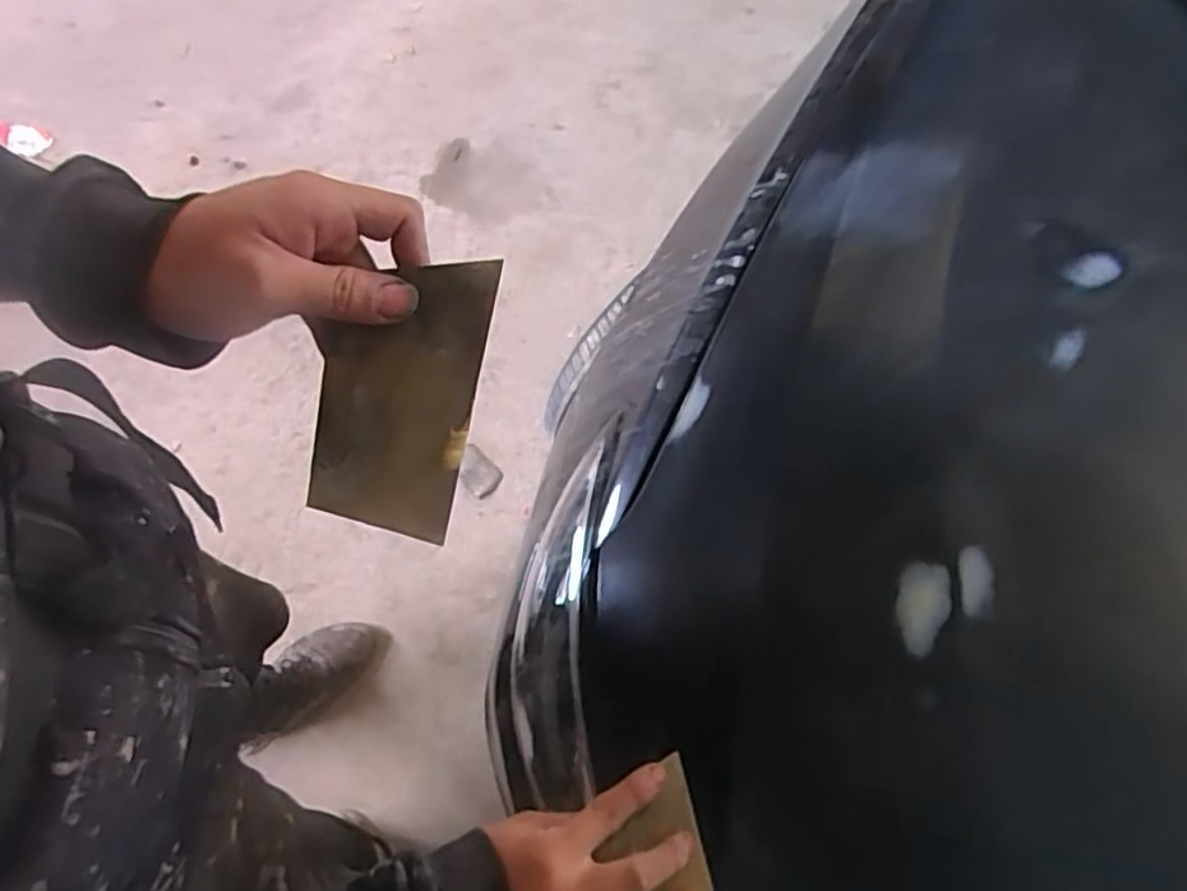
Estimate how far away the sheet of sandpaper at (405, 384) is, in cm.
37.1
